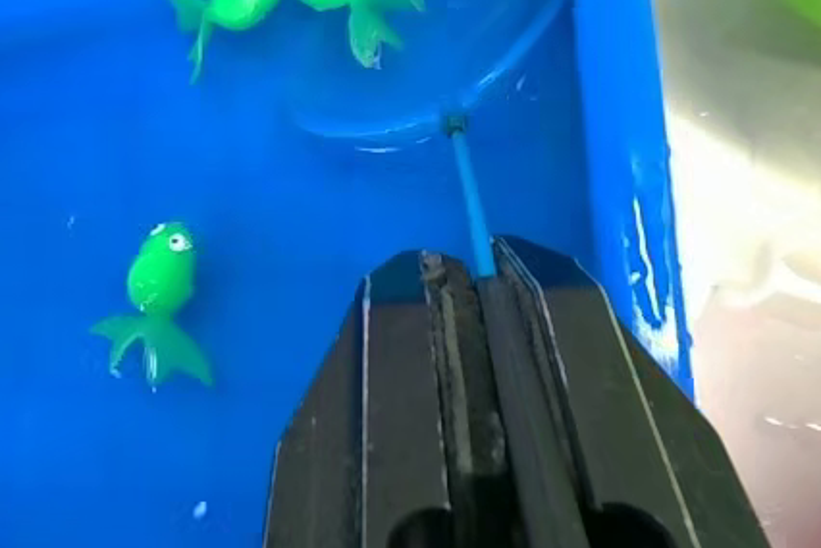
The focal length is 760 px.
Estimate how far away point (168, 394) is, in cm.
17.9
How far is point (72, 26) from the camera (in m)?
0.223
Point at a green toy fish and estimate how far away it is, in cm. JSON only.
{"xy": [160, 273], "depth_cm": 17.9}
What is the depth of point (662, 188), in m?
0.099
